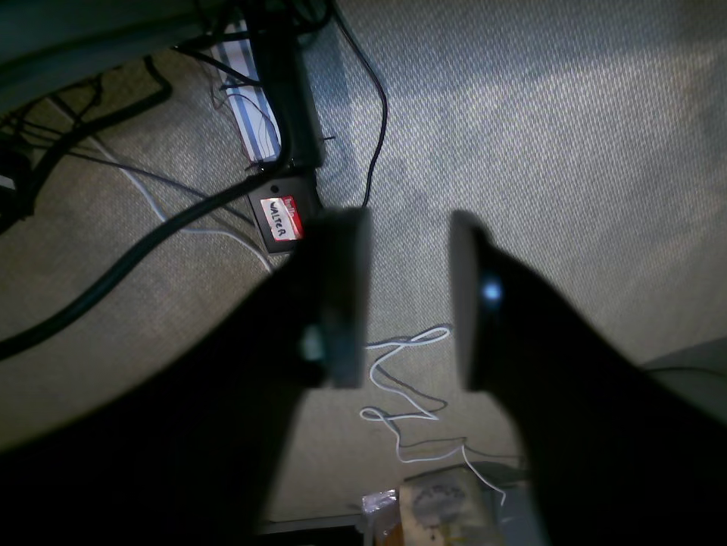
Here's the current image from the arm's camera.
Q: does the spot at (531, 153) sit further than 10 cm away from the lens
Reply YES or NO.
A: YES.
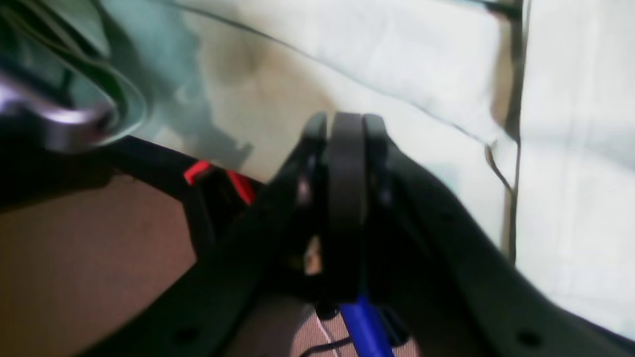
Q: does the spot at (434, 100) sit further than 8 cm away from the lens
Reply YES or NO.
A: YES.
